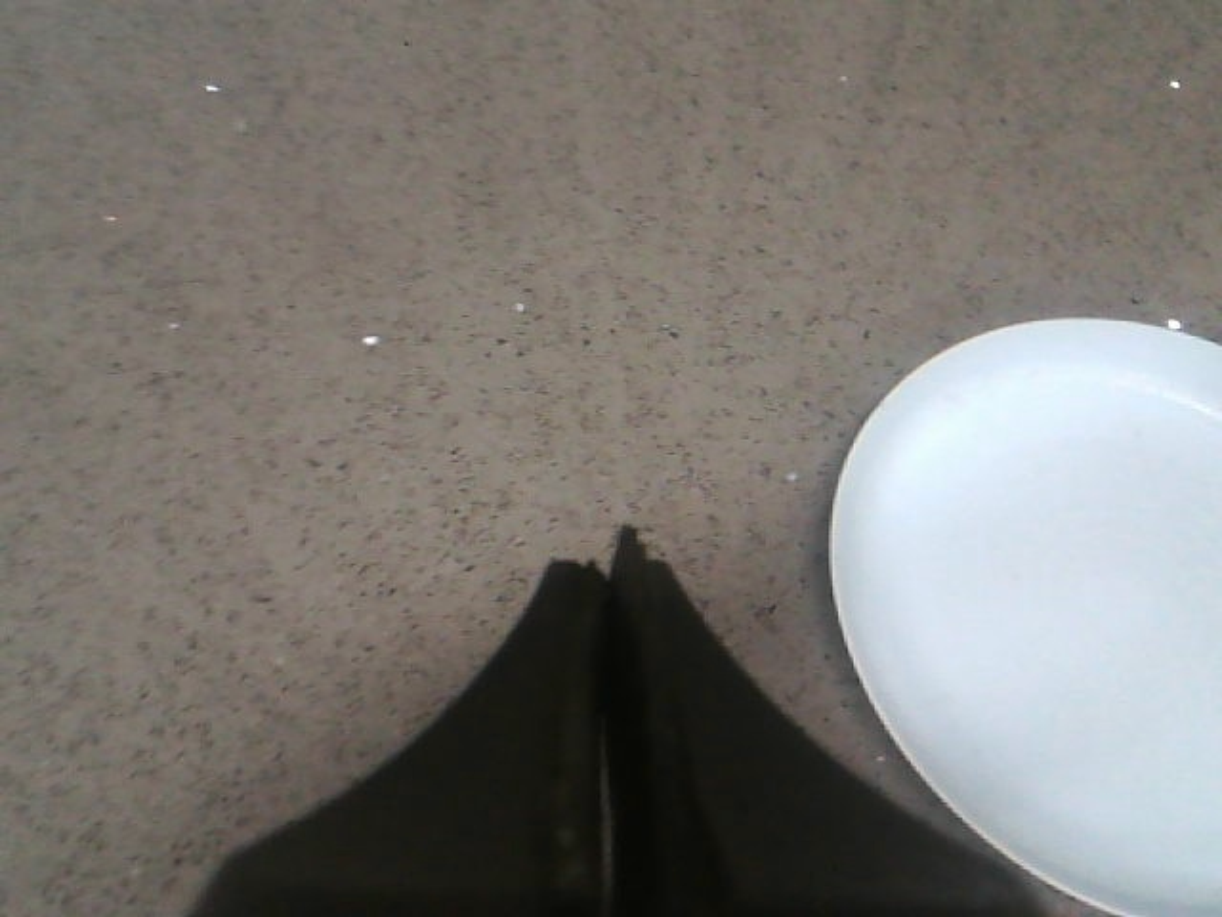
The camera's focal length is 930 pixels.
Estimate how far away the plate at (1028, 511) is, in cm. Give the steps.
Real span ~ 17.0 cm
Opposite edges: (1026, 325), (1026, 868)
Span in the image = 868 - 325 = 543 px
Depth = focal length * real span / span in the image = 930 * 17.0 / 543 = 29.1 cm
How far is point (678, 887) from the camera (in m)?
0.069
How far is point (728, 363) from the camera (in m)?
0.341
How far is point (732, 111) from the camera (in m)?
0.402
